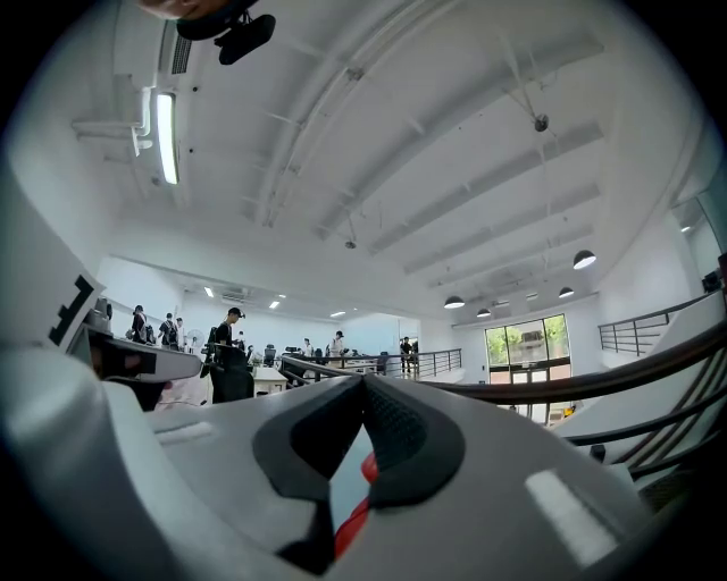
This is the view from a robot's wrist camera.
**How far does the camera sit from pixel x=326, y=175 (feet)?**
8.1 ft

**Please compare pixel x=335, y=144 and pixel x=217, y=393 and say which is nearer to the camera.**
pixel x=217, y=393

**How far away from the viewer does pixel x=247, y=222 sit (feet)?**
9.8 ft

**I'm wondering how far pixel x=326, y=175 is from pixel x=217, y=393. (in feet)**
10.3 ft

